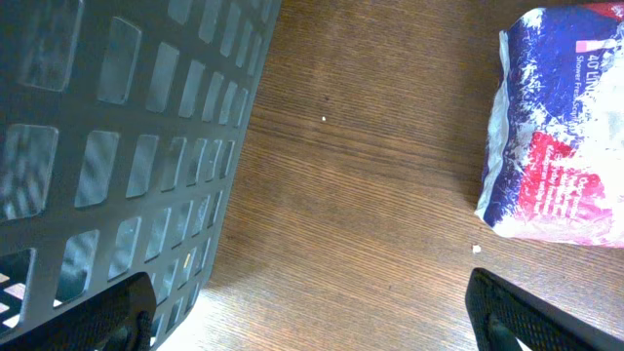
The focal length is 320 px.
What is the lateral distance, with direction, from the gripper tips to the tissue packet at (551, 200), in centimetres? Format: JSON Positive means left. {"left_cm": -13}
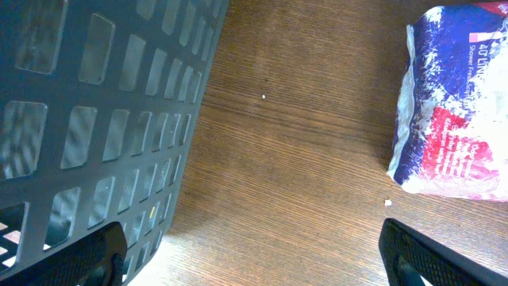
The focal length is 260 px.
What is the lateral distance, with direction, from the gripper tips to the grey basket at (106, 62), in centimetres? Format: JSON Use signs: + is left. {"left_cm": 6}
